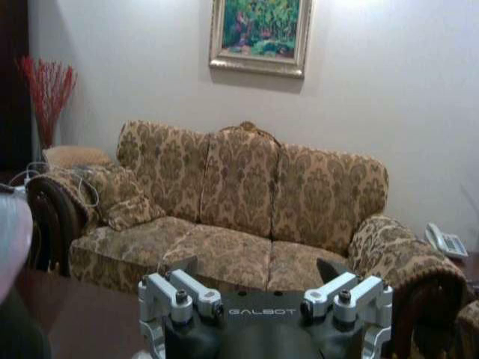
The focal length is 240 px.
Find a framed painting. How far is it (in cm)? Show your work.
Location: (258, 35)
Endpoints: (211, 29), (307, 39)
Size in the image = √((307 - 211)² + (39 - 29)²) = 97 px
Actual size ≈ 79.0 cm
Distance = focal length × actual size / size in the image = 240 × 79.0 / 97 = 195.5 cm
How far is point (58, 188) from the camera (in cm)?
138.2
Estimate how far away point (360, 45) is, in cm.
188.3
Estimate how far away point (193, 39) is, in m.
2.093
